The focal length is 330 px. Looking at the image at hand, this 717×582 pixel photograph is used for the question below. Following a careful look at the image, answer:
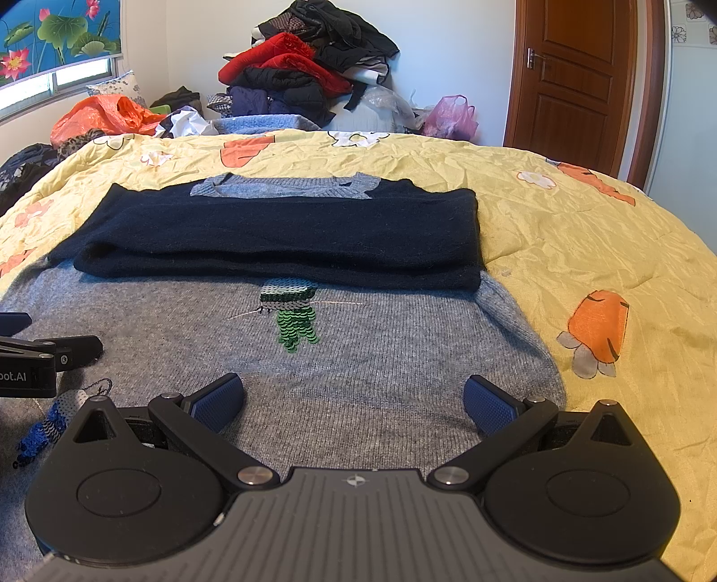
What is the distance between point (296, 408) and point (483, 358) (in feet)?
0.306

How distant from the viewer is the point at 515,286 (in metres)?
0.206

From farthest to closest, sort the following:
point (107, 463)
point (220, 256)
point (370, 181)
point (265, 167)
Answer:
point (265, 167), point (370, 181), point (220, 256), point (107, 463)

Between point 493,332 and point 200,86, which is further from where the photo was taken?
point 200,86

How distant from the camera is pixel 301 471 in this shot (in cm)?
5.8

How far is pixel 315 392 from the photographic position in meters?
0.141

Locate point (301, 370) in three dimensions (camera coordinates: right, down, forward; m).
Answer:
(-0.024, 0.033, 0.151)

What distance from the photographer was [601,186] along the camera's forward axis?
1.367ft

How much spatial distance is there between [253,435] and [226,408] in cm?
1.8

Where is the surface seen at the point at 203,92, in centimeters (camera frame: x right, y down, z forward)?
(-123.8, -169.7, 213.7)

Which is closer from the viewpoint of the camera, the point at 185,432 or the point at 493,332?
the point at 185,432

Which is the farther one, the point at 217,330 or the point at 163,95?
the point at 163,95

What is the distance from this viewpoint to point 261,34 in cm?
141.0

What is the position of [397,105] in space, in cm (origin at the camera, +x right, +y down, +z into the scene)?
(23.1, -105.2, 157.8)

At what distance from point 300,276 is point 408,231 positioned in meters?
0.080

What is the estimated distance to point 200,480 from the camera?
0.051 meters

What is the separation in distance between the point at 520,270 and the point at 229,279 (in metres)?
0.204

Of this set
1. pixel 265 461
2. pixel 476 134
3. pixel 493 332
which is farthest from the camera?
pixel 476 134

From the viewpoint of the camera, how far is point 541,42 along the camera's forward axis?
136.4 cm

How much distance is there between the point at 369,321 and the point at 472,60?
2.224 meters

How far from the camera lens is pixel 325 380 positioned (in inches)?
5.76

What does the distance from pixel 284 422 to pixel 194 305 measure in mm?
102

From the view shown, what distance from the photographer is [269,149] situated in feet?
1.554
